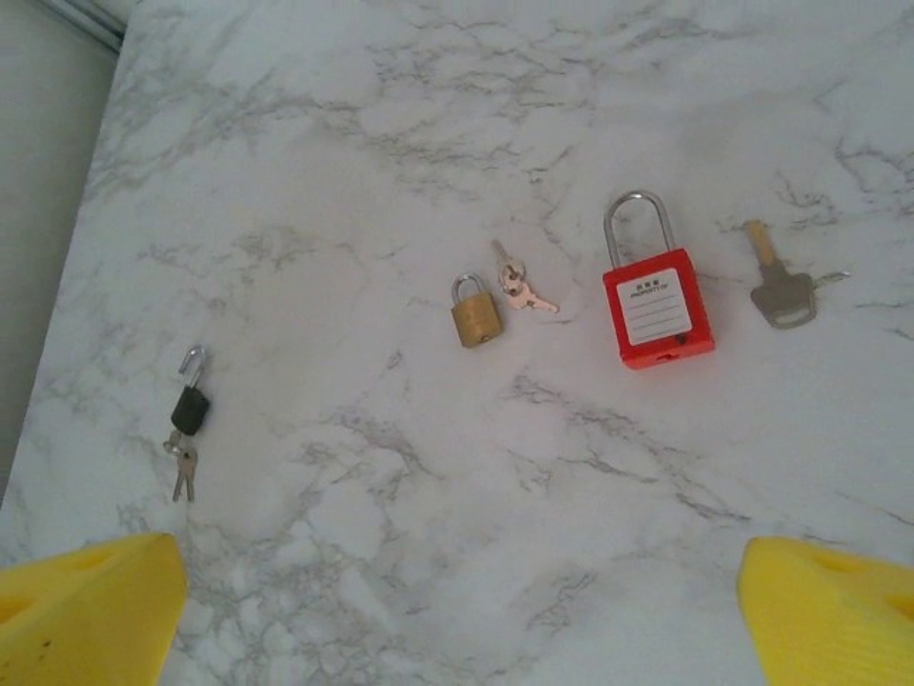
Which way should the red padlock at (656, 312) slide to reach the nearer side edge of the photo, left or right? Answer in JSON.
Answer: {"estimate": "right"}
If the brass padlock at (477, 315) were exchanged with the red padlock at (656, 312), would the brass padlock at (477, 315) have to travel rightward in the camera's view? Answer in JSON.
Answer: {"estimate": "yes"}
